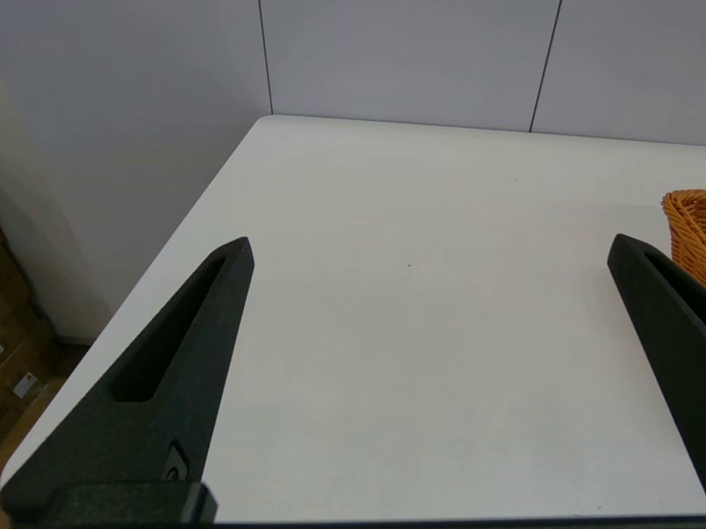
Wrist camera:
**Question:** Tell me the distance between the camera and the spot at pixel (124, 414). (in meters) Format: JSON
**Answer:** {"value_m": 0.073}

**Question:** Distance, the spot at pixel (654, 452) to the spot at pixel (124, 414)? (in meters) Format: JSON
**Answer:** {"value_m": 0.340}

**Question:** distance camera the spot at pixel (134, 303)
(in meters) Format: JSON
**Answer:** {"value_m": 0.402}

